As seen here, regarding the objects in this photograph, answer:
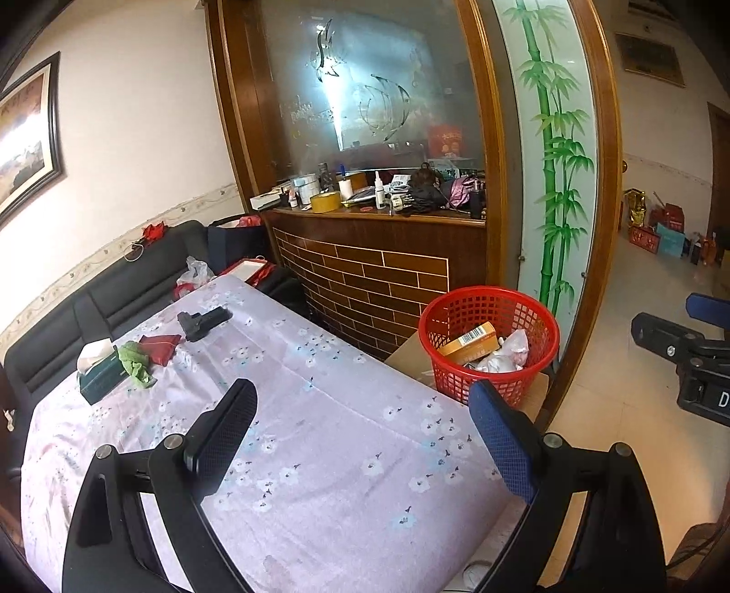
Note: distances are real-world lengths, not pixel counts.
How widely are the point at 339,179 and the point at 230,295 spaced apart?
1.860 ft

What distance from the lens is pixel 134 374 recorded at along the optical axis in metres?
0.414

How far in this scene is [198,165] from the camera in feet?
4.702

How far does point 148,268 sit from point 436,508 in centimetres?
165.4

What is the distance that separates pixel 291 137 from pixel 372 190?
567 mm

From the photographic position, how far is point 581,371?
1.049 meters

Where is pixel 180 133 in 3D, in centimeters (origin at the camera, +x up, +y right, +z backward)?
(109.2, -117.8, -126.5)

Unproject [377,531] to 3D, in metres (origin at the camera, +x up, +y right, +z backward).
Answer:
(-0.213, 0.013, -0.199)

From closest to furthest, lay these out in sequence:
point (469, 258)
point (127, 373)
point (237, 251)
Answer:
point (127, 373)
point (469, 258)
point (237, 251)

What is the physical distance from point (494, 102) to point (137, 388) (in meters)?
0.915

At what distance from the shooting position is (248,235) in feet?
4.445

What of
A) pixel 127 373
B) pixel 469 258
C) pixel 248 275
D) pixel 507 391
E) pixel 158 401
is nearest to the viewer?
pixel 507 391

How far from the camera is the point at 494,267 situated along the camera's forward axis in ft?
2.008

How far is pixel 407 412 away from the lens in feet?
1.024

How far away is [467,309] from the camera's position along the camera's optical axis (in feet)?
1.503

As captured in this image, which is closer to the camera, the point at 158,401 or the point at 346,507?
the point at 346,507

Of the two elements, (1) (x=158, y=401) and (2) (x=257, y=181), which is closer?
(1) (x=158, y=401)

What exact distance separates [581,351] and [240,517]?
28.74 inches

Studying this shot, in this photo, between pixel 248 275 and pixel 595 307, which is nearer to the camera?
pixel 595 307

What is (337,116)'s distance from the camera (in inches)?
33.94

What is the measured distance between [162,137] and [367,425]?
1.954 meters

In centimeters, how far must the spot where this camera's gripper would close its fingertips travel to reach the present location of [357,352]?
29.8

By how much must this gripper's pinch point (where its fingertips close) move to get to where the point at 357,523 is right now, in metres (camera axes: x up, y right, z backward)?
(-0.177, -0.006, -0.078)

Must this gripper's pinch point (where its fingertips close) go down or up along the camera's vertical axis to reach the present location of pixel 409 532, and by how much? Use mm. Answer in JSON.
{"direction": "down", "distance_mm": 175}

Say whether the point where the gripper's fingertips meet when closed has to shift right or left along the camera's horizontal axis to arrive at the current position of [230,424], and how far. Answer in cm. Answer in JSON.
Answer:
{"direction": "left", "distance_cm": 4.7}

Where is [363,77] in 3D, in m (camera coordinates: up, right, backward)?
(0.735, -0.002, -0.694)

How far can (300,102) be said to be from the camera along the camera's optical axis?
0.940 metres
